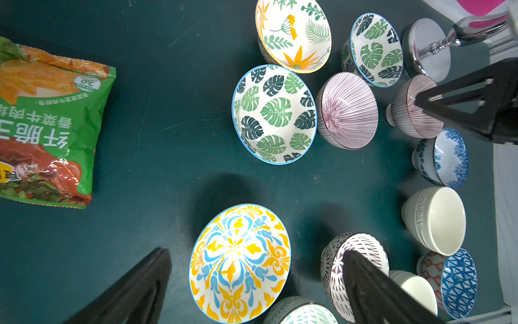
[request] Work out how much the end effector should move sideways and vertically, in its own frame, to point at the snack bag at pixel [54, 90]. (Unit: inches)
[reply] Left: 7.5 inches / up: 2.5 inches
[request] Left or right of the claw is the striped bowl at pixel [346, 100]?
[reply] Right
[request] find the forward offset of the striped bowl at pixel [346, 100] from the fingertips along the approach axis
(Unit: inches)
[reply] Approximately 9.9 inches
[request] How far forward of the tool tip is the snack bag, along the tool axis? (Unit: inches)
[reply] Approximately 4.6 inches
